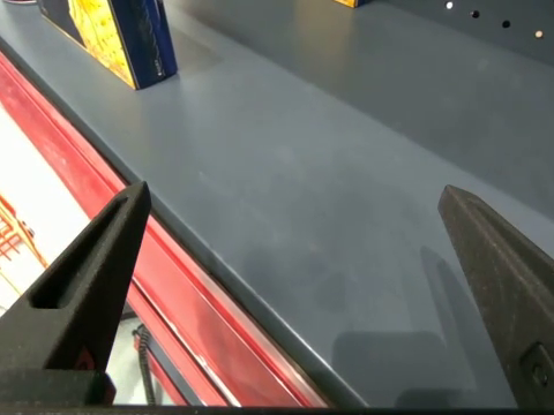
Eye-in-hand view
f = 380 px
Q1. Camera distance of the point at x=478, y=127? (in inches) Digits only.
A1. 9.6

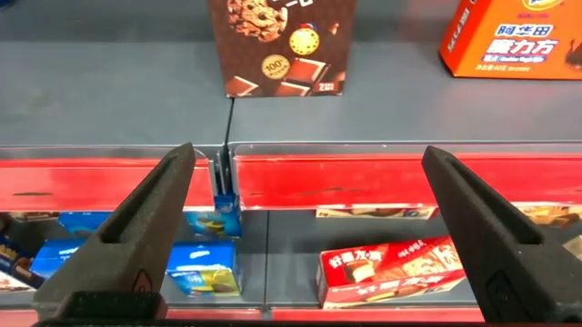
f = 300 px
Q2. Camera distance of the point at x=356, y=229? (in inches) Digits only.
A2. 23.4

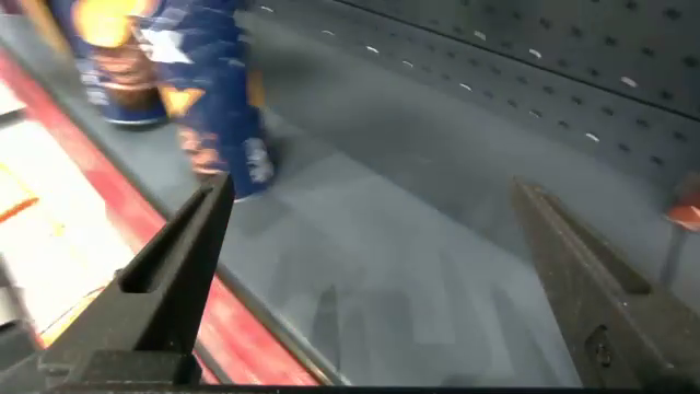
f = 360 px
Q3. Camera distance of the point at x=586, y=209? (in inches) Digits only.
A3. 11.6

